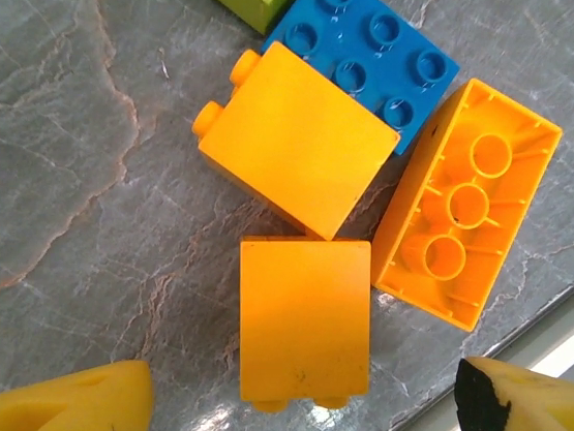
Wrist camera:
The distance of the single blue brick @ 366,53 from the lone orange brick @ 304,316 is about seven centimetres.
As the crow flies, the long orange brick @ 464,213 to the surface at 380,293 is four centimetres.
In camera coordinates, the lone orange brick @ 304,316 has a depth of ten centimetres.
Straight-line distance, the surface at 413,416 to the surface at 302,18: thirteen centimetres.
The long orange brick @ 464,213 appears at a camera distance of twelve centimetres.
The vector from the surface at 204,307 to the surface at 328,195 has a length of six centimetres.
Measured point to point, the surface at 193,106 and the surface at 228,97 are one centimetre apart.
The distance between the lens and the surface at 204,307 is twelve centimetres.
